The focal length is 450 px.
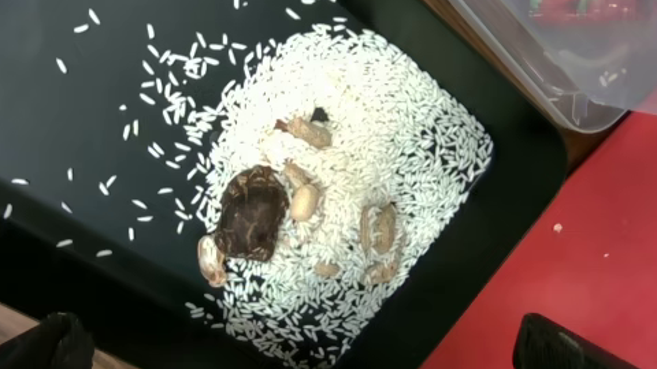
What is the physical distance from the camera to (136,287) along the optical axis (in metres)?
0.208

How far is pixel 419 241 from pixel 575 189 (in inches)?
3.77

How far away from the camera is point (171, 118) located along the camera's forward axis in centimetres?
19.2

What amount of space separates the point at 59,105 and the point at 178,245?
8.0cm

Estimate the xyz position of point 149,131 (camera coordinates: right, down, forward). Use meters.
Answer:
(-0.079, -0.023, 0.192)

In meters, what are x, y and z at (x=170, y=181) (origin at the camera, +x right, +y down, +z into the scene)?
(-0.072, -0.002, 0.199)

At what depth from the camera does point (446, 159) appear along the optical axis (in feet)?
0.759

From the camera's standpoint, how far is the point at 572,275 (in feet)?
0.889

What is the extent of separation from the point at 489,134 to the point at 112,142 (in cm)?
18.4

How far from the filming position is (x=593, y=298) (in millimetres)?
280

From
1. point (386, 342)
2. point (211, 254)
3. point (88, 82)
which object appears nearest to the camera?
point (88, 82)

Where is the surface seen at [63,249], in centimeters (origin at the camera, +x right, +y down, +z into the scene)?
(-12.1, 3.0, 19.5)

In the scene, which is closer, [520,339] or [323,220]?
[520,339]

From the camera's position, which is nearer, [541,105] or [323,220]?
[323,220]

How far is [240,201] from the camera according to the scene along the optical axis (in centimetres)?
18.8

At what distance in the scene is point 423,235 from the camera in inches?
9.38

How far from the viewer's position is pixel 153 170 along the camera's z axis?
0.196 metres

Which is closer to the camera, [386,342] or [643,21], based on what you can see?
[643,21]

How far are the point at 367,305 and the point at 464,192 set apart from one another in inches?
3.15

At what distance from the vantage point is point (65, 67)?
178 mm

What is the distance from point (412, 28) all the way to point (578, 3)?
0.262 ft

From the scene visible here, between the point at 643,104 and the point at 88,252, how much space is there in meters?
0.264

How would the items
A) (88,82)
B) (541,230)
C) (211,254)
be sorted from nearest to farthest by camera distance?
1. (88,82)
2. (211,254)
3. (541,230)
